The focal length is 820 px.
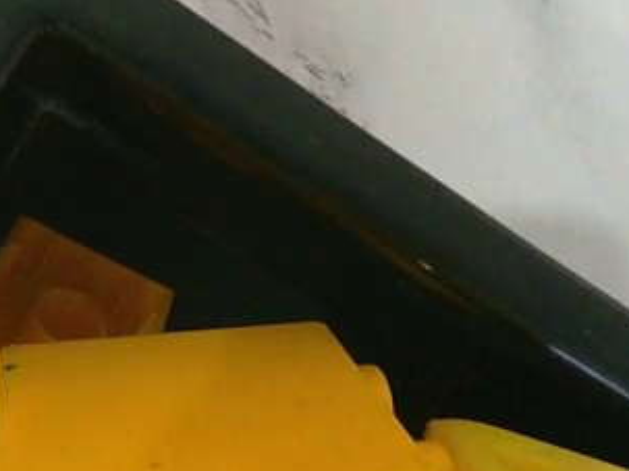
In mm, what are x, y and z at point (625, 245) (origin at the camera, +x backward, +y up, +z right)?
(-195, -2, 71)

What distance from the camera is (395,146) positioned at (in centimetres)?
17.7

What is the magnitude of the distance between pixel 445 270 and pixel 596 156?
0.367 feet

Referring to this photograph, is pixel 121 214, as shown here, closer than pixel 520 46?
Yes

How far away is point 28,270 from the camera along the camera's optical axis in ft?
0.45

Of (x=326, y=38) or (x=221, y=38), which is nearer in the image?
(x=221, y=38)

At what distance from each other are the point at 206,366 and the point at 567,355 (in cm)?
4.3

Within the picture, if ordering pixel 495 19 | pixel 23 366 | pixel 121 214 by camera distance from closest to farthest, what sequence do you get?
pixel 23 366, pixel 121 214, pixel 495 19

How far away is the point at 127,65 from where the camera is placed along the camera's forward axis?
0.268 feet

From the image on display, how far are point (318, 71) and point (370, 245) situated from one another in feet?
0.28

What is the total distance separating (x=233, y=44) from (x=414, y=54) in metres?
0.10

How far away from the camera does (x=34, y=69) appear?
0.09 m

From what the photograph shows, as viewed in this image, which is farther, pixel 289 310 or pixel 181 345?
pixel 289 310

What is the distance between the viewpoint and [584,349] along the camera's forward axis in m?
0.10

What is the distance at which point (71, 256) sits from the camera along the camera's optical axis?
141 mm

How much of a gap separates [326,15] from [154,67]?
96 millimetres

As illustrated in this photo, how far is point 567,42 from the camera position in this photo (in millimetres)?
190

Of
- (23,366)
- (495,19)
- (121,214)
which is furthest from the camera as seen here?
(495,19)

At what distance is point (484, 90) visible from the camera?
18.3 cm

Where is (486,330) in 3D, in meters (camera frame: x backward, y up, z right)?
(-0.106, -0.012, 0.022)

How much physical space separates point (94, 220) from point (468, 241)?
83 mm

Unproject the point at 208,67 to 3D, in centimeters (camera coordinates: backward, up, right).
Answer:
(-8.5, 1.8, -1.1)

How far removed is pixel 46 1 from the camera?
0.08m
